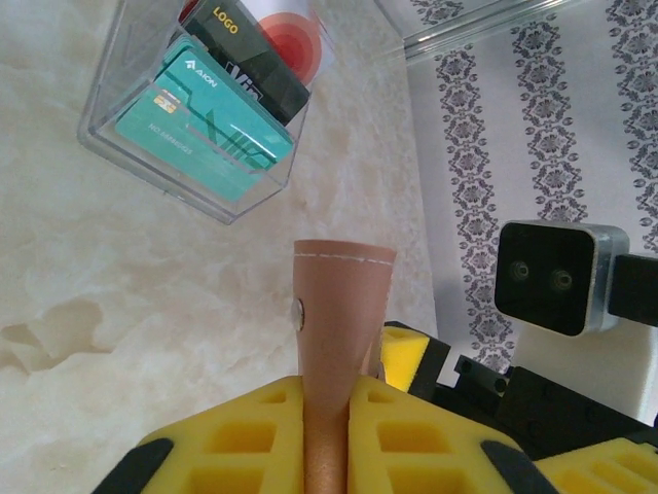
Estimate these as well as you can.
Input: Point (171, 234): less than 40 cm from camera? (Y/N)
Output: Y
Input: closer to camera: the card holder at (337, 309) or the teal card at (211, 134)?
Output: the card holder
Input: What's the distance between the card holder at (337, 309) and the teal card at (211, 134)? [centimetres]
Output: about 17.4 cm
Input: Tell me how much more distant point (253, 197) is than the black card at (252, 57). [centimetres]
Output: about 4.2 cm
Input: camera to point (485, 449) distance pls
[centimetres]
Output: about 6.1 cm
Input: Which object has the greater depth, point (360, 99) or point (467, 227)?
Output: point (467, 227)
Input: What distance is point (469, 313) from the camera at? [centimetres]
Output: about 72.1 cm
